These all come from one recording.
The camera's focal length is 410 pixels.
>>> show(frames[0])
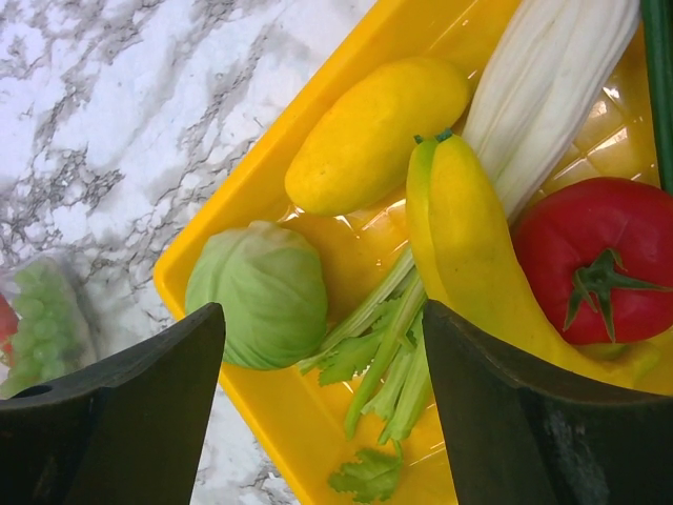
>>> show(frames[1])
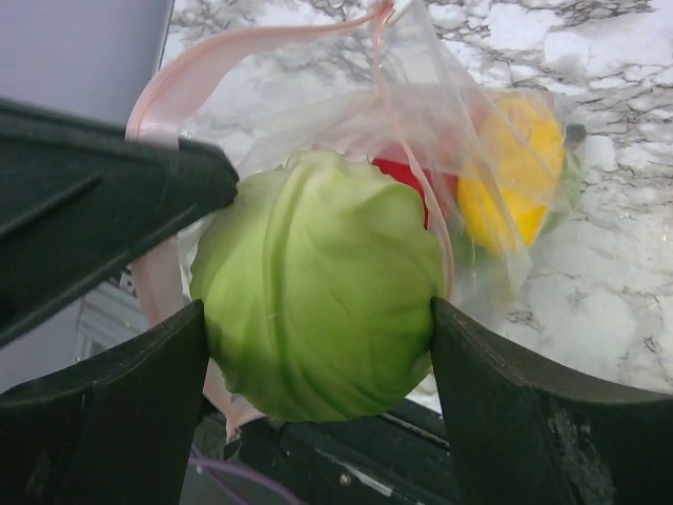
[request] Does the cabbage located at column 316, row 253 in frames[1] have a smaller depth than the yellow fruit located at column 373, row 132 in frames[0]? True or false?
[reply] true
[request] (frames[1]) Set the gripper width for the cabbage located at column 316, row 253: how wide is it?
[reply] approx. 3.4 inches
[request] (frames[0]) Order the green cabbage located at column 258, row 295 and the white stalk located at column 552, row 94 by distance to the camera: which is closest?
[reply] the white stalk
